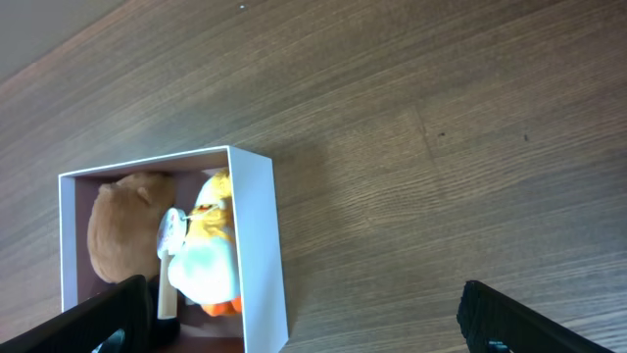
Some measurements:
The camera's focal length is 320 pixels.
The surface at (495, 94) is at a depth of 29.2 cm.
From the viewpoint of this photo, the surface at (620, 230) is 25.9 cm away.
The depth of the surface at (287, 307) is 32.8 cm.
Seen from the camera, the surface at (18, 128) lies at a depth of 45.5 cm.
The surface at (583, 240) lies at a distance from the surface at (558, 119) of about 10.6 cm.
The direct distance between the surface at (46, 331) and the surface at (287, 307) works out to 29.0 cm.
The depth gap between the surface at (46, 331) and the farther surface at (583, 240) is 20.5 cm.
